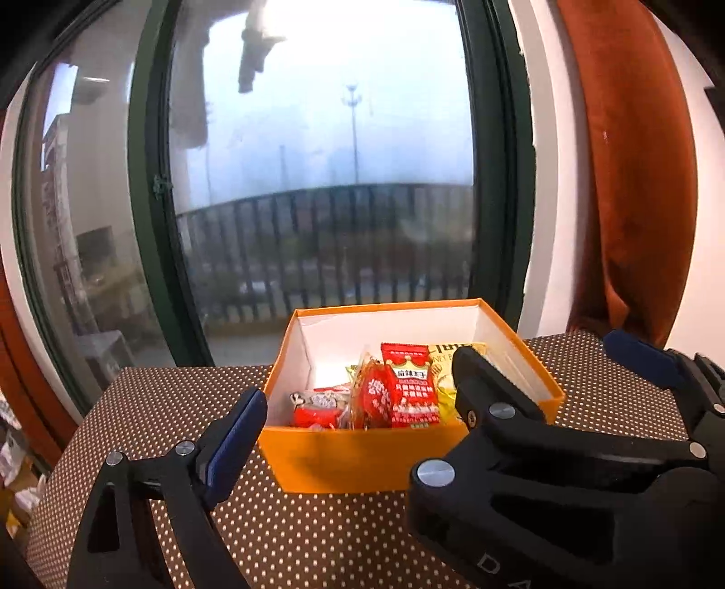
- Camera-to-brown dotted tabletop located at [295, 535] range in centimetres? Answer in JSON.
- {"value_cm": 21.3}
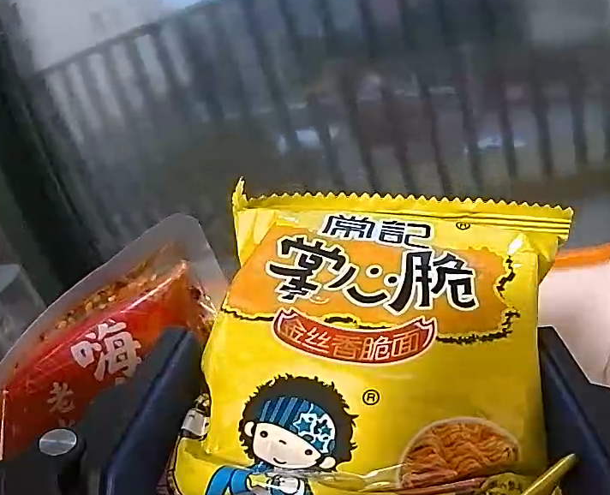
- Camera-to-yellow noodle packet located at [381, 366] range in centimetres? Answer in JSON.
- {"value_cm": 10.0}
